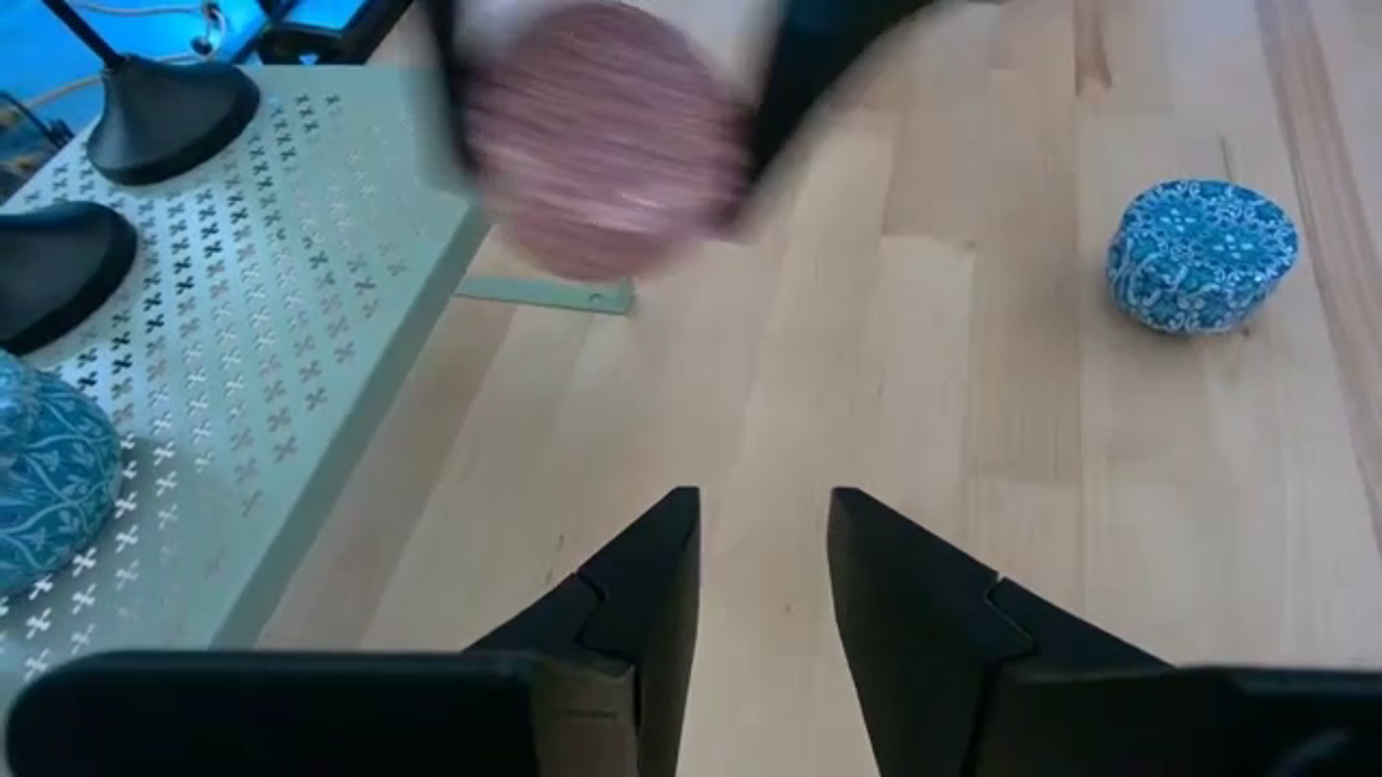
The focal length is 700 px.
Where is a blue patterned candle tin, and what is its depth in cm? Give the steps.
Position in the image: (1206, 240)
Endpoints: (1144, 324), (1246, 190)
Size in the image = sqrt((1246 - 1144)^2 + (324 - 190)^2) = 168 px
Real size: about 7.0 cm
Distance from the camera = focal length * real size / size in the image = 700 * 7.0 / 168 = 29.2 cm
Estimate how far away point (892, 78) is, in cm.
43.5
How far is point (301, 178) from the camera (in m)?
0.253
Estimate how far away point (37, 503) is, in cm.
16.4
